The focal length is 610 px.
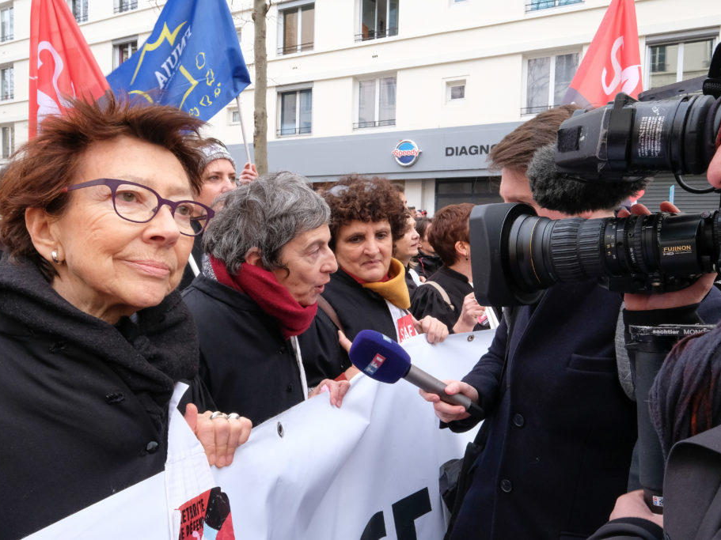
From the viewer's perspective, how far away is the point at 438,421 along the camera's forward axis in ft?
7.86

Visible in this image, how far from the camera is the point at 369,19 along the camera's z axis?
1650 centimetres

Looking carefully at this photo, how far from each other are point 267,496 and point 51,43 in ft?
11.6

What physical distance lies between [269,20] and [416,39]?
15.5 feet

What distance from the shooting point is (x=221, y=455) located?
1.48 m

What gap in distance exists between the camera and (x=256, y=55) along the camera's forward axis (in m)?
7.46

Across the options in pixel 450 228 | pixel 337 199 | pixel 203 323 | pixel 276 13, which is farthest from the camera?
pixel 276 13

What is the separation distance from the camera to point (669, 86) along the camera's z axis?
1421 mm

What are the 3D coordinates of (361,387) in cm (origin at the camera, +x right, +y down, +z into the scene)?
(0, 40, 209)

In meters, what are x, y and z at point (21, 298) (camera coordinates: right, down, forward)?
(-0.73, 0.06, 1.30)

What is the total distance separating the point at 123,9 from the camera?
64.1 ft

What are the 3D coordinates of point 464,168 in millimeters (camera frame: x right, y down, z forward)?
(2510, -2459, 14824)

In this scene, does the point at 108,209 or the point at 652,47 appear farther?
the point at 652,47

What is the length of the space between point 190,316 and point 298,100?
54.7 feet

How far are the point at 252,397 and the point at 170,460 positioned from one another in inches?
27.4

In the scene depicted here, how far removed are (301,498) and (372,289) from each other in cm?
139

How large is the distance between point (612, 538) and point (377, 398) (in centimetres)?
111

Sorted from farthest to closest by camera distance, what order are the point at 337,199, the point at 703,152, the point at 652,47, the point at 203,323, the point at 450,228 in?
the point at 652,47
the point at 450,228
the point at 337,199
the point at 203,323
the point at 703,152

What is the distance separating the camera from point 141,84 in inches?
166

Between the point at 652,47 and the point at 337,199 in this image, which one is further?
the point at 652,47

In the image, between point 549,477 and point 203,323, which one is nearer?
point 549,477

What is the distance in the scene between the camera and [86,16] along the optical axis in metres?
20.3

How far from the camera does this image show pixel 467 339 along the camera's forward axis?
2.71m
